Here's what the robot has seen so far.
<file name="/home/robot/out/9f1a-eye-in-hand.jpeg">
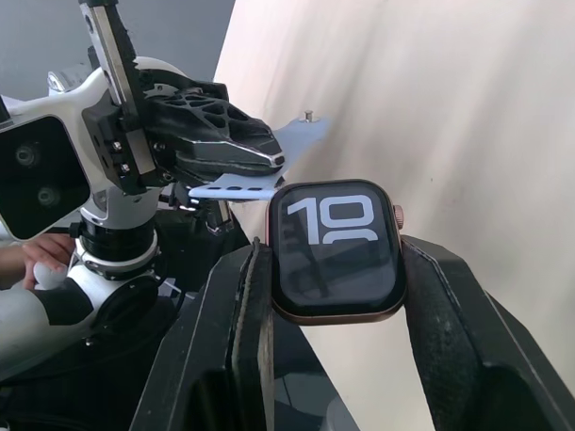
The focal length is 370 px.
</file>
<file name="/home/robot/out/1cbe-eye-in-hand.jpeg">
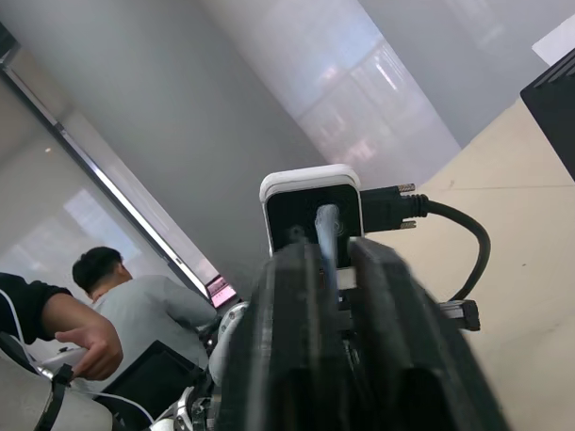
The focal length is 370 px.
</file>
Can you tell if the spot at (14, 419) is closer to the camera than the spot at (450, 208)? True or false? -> false
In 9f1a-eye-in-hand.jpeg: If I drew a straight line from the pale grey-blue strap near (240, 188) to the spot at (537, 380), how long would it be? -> 0.090 m
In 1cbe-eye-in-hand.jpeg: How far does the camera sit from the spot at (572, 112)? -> 0.173 m
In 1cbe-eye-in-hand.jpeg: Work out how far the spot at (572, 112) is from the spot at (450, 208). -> 0.071 m
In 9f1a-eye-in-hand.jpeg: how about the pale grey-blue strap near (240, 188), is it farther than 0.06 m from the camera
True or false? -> true
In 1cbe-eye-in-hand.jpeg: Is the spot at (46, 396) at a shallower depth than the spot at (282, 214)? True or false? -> false
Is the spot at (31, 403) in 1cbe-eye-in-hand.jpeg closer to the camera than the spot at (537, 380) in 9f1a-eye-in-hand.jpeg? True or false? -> false
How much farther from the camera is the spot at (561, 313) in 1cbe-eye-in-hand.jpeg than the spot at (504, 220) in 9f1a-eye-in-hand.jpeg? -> 0.131 m
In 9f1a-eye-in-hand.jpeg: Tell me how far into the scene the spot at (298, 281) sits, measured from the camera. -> 0.090 m
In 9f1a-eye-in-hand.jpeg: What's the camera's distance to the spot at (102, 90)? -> 0.165 m
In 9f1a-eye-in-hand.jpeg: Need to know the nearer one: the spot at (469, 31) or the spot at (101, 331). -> the spot at (469, 31)
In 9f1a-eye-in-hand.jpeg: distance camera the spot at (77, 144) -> 0.157 m
